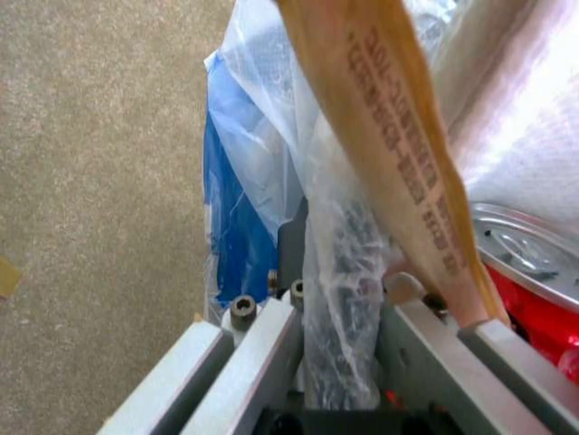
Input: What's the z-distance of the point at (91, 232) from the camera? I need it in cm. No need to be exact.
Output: 39 centimetres.
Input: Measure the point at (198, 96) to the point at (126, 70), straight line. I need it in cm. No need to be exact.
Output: 12 centimetres.
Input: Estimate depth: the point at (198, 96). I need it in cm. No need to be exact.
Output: 54 centimetres.
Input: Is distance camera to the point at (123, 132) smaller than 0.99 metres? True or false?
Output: True.
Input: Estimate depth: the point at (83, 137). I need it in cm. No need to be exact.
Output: 42 centimetres.
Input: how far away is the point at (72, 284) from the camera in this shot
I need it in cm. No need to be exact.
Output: 37 centimetres.
